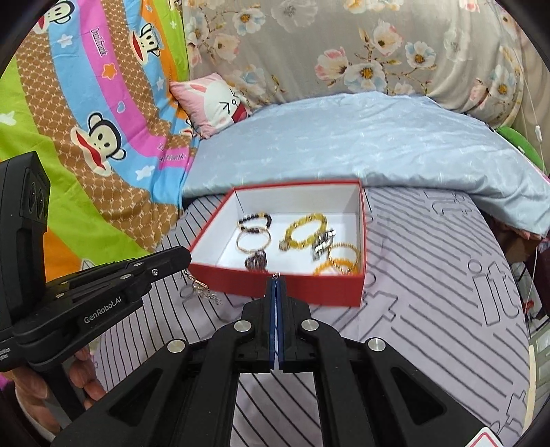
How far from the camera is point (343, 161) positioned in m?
0.432

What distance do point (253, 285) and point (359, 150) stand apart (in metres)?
0.405

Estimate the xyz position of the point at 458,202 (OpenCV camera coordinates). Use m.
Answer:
(0.365, -0.059, 0.308)

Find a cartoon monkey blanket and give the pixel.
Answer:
[86, 120]

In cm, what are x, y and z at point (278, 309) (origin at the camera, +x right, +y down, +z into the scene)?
(0.1, 3.6, 9.3)

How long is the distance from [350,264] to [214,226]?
219 mm

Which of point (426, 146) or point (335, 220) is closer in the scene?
point (335, 220)

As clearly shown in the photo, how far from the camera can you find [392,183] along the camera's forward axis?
37.4 cm

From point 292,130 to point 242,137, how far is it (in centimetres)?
19.3

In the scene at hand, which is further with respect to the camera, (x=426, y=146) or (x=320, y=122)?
(x=320, y=122)

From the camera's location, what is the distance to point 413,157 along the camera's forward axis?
39.5cm

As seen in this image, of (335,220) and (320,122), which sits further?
(320,122)

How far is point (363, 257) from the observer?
0.209 m

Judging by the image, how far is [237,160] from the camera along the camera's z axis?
569mm

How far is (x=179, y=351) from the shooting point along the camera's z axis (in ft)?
0.199

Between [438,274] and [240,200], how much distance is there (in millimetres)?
363

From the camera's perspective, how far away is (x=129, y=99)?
49.7 cm

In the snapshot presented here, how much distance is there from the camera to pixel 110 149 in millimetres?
445
